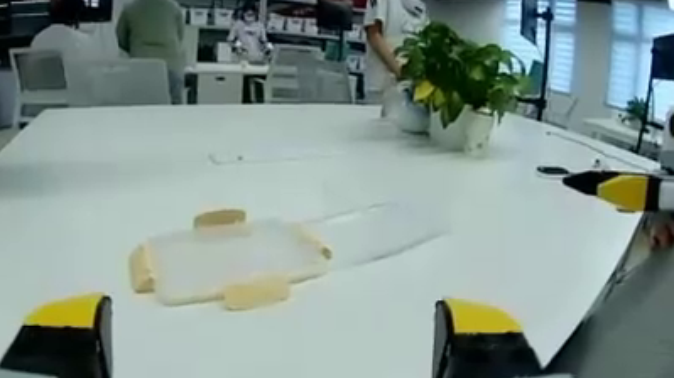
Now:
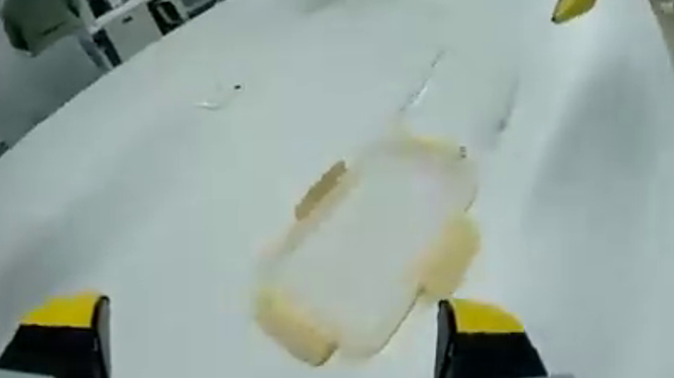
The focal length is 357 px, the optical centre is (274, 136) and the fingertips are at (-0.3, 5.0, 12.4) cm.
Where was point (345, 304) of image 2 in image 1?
[178, 277]
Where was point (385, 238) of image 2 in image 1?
[231, 264]
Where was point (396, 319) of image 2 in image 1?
[196, 299]
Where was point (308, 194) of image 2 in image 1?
[205, 214]
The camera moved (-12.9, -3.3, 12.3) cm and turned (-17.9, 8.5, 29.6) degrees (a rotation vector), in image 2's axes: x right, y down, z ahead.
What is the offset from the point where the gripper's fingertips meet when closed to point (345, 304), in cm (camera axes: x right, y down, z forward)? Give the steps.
In image 1: (178, 277)
Lens distortion: large, but it has little effect on this depth
With the camera's turn undone = (178, 277) rotated by (17.9, -8.5, -29.6) degrees = (184, 206)
Disparity in x = 184 - 345 = -161 px
Pixels from centre = 184 - 274 = -90 px
Depth = (focal length × move right - pixels from centre × move ahead) / disparity = (357 × (-12.9) - (-90) × 12.3) / (-161) = (-4605.3 - (-1107)) / (-161) = -3498.3 / (-161) = 21.7 cm
Right of the camera ≈ 4.8 cm
Down from the camera ≈ 11.3 cm
Offset = (right, down, depth) - fingertips = (4.8, 11.3, 21.7) - (-0.3, 5.0, 12.4) = (5.1, 6.3, 9.3) cm
Between the fingers? no
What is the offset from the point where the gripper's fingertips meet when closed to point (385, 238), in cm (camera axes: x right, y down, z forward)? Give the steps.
In image 1: (231, 264)
Lens distortion: small
With the camera's turn undone = (231, 264) rotated by (17.9, -8.5, -29.6) degrees = (221, 170)
Disparity in x = 221 - 385 = -164 px
Pixels from centre = 221 - 274 = -53 px
Depth = (focal length × move right - pixels from centre × move ahead) / disparity = (357 × (-12.9) - (-53) × 12.3) / (-164) = (-4605.3 - (-651.9)) / (-164) = -3953.4 / (-164) = 24.1 cm
Right of the camera ≈ 8.1 cm
Down from the camera ≈ 7.4 cm
Offset = (right, down, depth) - fingertips = (8.1, 7.4, 24.1) - (-0.3, 5.0, 12.4) = (8.4, 2.4, 11.7) cm
Between the fingers? no
